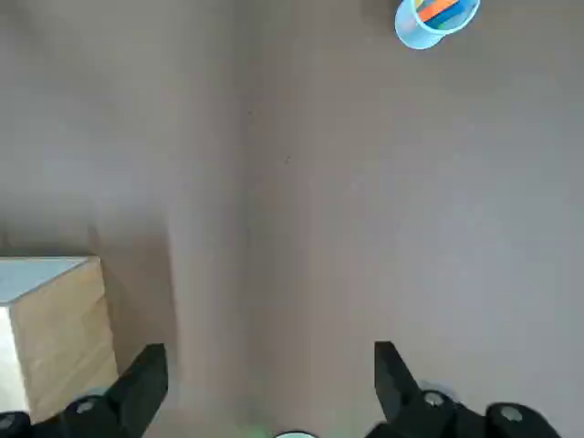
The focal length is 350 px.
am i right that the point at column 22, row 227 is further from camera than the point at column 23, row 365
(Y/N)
Y
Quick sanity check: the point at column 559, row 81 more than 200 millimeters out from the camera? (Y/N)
Y
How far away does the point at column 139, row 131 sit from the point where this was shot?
599 millimeters
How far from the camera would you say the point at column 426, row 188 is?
604 millimeters
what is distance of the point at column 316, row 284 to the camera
650 millimeters
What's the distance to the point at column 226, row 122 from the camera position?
591 millimeters
